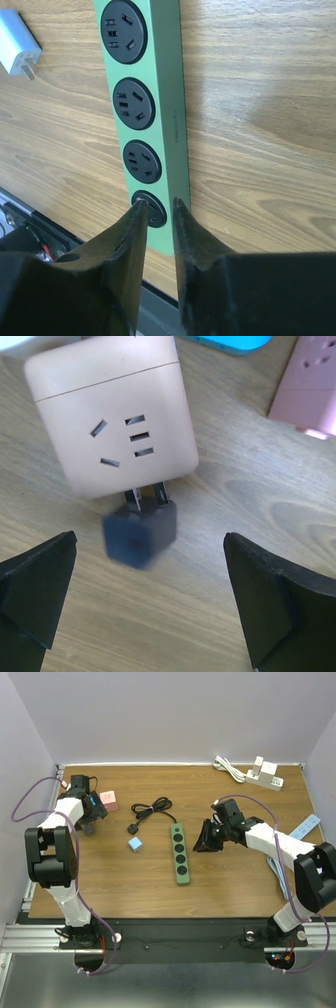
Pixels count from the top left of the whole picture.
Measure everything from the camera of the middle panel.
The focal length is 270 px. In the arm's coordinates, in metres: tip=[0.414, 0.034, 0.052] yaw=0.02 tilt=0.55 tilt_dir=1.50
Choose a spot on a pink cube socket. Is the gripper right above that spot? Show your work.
Pink cube socket: at (113, 413)
Where the gripper would land: (150, 537)
Error right in the picture ≈ -0.013 m
Error up in the picture ≈ 0.064 m
Picture right, in the arm's axes = (cos(yaw), sin(yaw)) = (cos(0.02), sin(0.02)) = (1.000, 0.020)
Picture up, in the arm's axes = (-sin(yaw), cos(yaw)) = (-0.020, 1.000)
Move = error right × picture right + error up × picture up = -0.013 × (1.000, 0.020) + 0.064 × (-0.020, 1.000) = (-0.014, 0.064) m
New position = tip + move = (0.414, 0.034) + (-0.014, 0.064) = (0.400, 0.098) m
Length of the move = √((-0.014)² + 0.064²) = 0.066 m
Lined up (within 0.02 m)? 0.066 ≥ 0.02, so no
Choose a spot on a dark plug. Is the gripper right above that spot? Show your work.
Dark plug: at (139, 535)
Where the gripper would land: (150, 537)
Error right in the picture ≈ -0.005 m
Error up in the picture ≈ 0.007 m
Picture right, in the arm's axes = (cos(yaw), sin(yaw)) = (cos(0.02), sin(0.02)) = (1.000, 0.020)
Picture up, in the arm's axes = (-sin(yaw), cos(yaw)) = (-0.020, 1.000)
Move = error right × picture right + error up × picture up = -0.005 × (1.000, 0.020) + 0.007 × (-0.020, 1.000) = (-0.005, 0.007) m
New position = tip + move = (0.414, 0.034) + (-0.005, 0.007) = (0.409, 0.041) m
Length of the move = √((-0.005)² + 0.007²) = 0.009 m
Lined up (within 0.02 m)? 0.009 < 0.02, so yes
